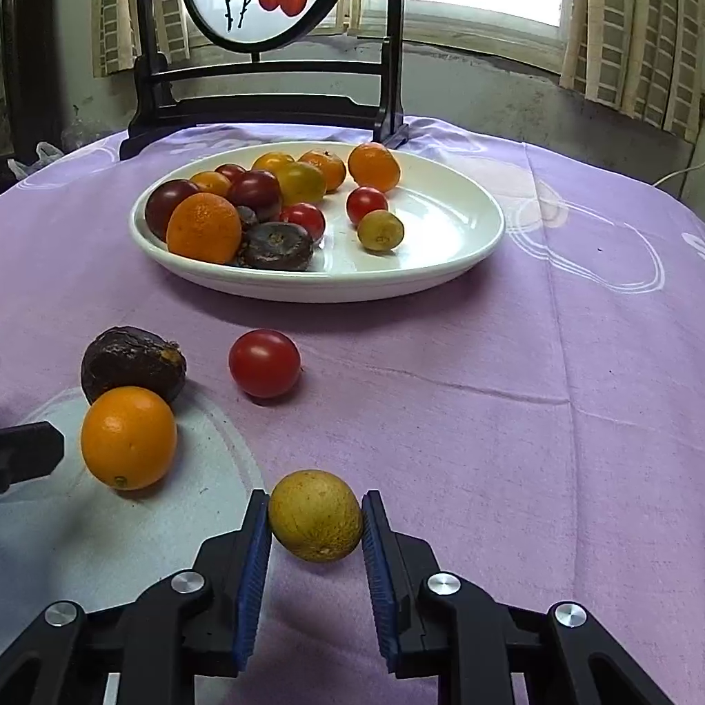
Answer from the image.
What distance separates the white plate near x=454, y=223 from the red cherry tomato near x=263, y=357?
roughly 196 mm
From this vantage point, how far off is the red cherry tomato near x=263, y=357?
roughly 168 mm
What's the distance to the white plate near x=454, y=223 from the camera position?
roughly 278 mm
Any idea how wide the red cherry tomato near x=263, y=357 is?
roughly 30 mm
distance from camera to the orange fruit near x=128, y=432?
roughly 134 mm
